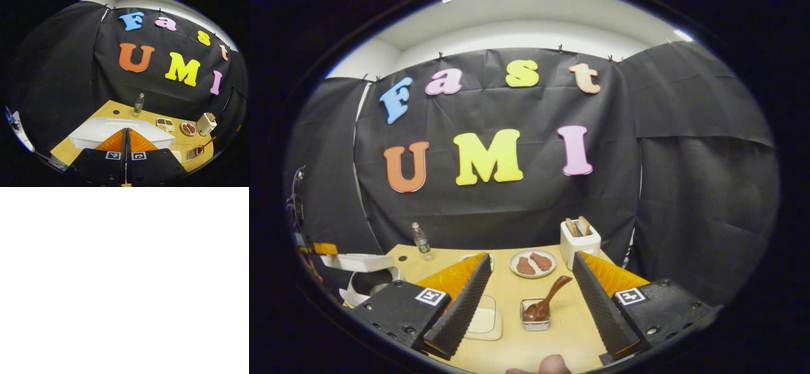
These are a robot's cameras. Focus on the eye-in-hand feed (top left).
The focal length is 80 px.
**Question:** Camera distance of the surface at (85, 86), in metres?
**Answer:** The depth is 0.732 m.

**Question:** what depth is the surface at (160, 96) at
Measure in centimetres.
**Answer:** Roughly 68.3 cm from the viewpoint.

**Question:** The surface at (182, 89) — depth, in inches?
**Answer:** 24.0 in, roughly.

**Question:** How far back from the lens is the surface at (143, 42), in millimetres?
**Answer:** 565 mm or so.

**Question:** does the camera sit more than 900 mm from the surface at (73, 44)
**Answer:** no

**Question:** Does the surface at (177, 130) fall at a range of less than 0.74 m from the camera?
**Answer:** yes

